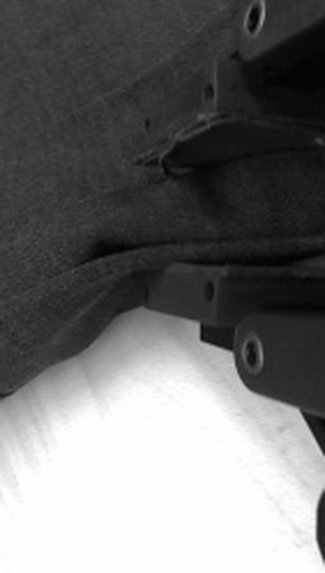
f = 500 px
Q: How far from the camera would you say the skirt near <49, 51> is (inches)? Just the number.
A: 5.6
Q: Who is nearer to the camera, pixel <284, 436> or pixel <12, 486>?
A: pixel <284, 436>
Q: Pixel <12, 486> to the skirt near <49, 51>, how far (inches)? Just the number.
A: 4.9
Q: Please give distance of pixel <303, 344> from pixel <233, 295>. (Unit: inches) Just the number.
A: 0.7
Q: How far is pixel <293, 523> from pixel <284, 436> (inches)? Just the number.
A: 0.7
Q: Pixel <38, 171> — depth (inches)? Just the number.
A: 5.5
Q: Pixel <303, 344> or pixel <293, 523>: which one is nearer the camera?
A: pixel <303, 344>
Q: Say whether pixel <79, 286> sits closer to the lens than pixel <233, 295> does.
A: No
